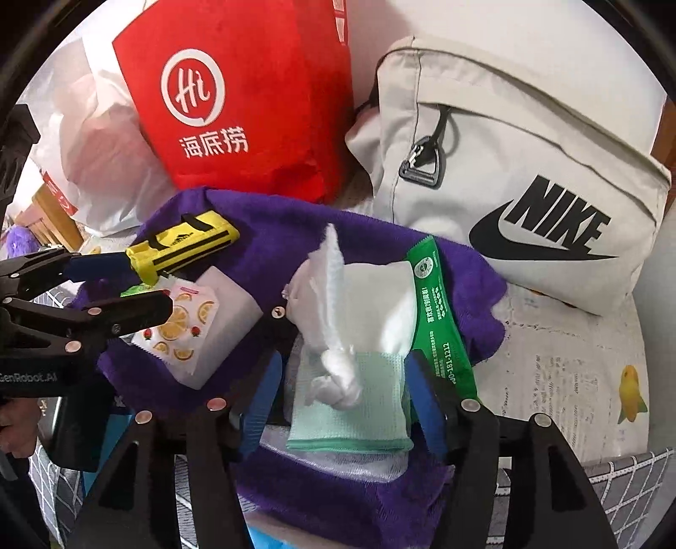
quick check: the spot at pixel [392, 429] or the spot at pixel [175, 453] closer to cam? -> Of the spot at pixel [392, 429] and the spot at pixel [175, 453], the shallower in depth is the spot at pixel [175, 453].
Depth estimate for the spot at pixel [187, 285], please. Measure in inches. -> The spot at pixel [187, 285] appears at a camera distance of 6.8 inches.
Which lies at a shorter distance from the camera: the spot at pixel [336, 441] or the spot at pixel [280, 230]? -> Comparing the spot at pixel [336, 441] and the spot at pixel [280, 230], the smaller distance from the camera belongs to the spot at pixel [336, 441].
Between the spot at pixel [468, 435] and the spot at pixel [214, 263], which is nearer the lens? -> Of the two, the spot at pixel [214, 263] and the spot at pixel [468, 435], the one nearest the camera is the spot at pixel [468, 435].
